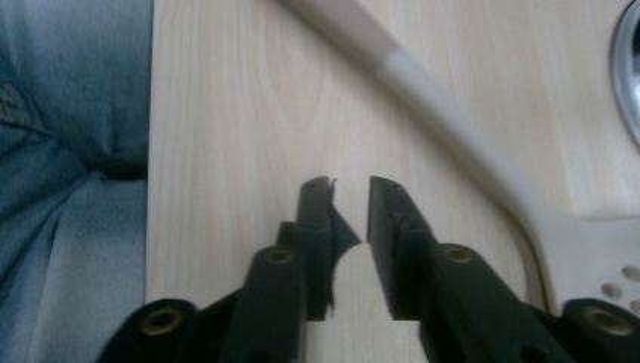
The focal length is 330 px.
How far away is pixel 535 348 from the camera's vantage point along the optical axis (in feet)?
0.164

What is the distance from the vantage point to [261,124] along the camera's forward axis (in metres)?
0.152

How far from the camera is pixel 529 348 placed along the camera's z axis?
0.165ft
